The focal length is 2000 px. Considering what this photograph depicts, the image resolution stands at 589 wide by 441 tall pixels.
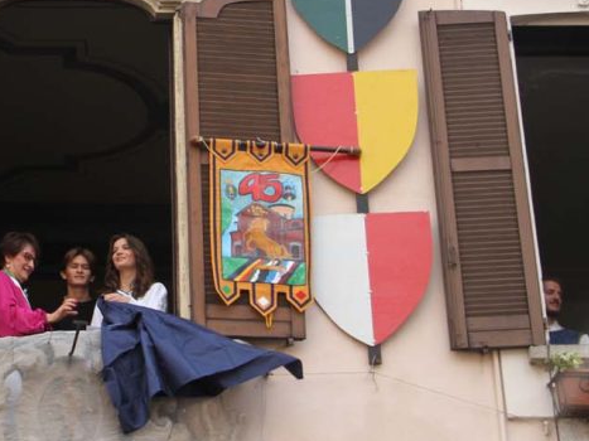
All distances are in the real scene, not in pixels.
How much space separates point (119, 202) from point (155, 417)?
6.73 meters

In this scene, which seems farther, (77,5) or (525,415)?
(77,5)

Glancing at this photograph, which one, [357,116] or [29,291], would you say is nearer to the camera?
[357,116]

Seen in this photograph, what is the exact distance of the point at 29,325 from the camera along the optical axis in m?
10.9

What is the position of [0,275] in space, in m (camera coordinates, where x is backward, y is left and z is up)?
(-11.17, 1.65, -0.31)

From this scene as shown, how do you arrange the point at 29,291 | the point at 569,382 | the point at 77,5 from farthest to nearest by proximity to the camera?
the point at 29,291 > the point at 77,5 > the point at 569,382

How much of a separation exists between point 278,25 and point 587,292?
15.7 ft

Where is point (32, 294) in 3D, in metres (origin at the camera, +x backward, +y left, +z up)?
(-16.91, 2.22, -0.63)

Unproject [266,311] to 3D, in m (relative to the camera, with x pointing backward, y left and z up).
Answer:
(-11.07, 0.15, -0.50)

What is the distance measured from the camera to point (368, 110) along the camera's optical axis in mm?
11733

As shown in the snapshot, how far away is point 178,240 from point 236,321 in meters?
0.66

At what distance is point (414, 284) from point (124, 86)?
199 inches

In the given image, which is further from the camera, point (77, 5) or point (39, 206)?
point (39, 206)

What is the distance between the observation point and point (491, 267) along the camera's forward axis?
11.3 metres

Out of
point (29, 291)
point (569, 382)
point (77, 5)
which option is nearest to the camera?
point (569, 382)

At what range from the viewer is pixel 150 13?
12.0m

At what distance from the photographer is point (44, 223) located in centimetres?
1706

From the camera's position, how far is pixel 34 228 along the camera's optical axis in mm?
16996

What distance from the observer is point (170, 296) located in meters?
14.1

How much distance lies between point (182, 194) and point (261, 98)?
76 cm

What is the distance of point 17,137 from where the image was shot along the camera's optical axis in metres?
16.4

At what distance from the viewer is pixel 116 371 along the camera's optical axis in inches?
410

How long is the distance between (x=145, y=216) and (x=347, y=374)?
6.18m
